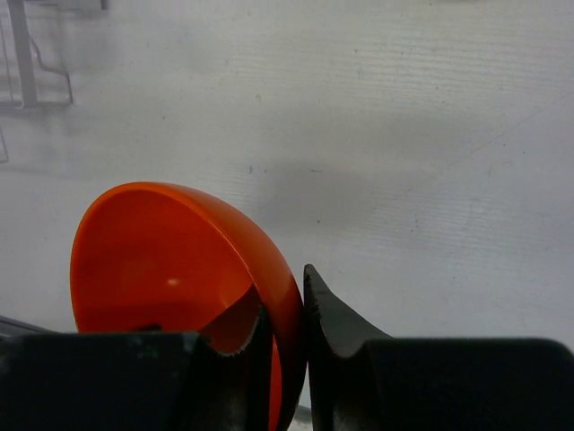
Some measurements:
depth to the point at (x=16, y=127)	40 centimeters
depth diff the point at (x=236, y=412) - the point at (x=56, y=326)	-44 centimeters
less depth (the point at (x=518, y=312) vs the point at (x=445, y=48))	the point at (x=445, y=48)
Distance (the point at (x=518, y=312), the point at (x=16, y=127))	56 centimeters
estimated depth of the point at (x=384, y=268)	32 centimeters
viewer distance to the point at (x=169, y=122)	34 centimeters
